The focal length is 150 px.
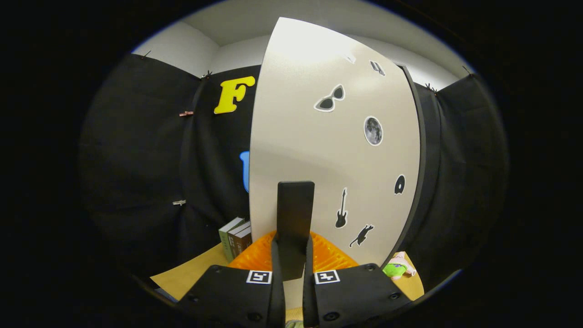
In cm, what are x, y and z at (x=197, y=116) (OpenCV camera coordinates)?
(-65.0, -40.9, 78.8)

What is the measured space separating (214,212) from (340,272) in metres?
0.93

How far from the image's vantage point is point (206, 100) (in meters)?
0.79

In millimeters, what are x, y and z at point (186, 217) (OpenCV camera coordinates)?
(-732, 371, 759)

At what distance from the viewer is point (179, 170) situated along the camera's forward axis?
74.7 centimetres

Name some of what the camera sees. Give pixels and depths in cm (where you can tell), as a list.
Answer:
- sticker-covered cabinet door (319, 150): 15.1 cm
- toy (396, 269)
- tabletop (191, 274)

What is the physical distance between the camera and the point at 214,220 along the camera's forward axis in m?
0.78

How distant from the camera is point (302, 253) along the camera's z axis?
4.66 inches

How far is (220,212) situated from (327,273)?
915mm

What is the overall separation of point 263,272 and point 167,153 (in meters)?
0.96

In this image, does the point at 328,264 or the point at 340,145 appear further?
the point at 340,145

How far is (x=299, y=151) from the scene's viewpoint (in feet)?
0.47

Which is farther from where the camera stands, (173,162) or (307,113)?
(173,162)

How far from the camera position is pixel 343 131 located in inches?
6.22

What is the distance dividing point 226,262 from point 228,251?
112 millimetres

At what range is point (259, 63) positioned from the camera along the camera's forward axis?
2.456 feet

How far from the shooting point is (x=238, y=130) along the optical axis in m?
0.78
